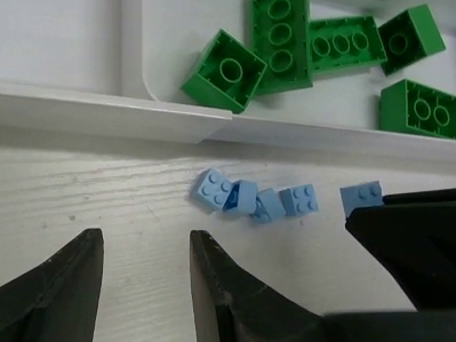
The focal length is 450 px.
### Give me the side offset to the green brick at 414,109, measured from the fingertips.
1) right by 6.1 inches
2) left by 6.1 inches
1) right by 6.1 inches

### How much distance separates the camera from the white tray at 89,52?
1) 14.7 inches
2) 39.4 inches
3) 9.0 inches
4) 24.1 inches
3) 9.0 inches

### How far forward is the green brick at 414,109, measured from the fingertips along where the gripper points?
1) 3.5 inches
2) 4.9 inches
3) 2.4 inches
2) 4.9 inches

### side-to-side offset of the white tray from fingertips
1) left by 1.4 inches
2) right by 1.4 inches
1) left by 1.4 inches

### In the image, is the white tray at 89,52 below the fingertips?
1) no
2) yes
1) no

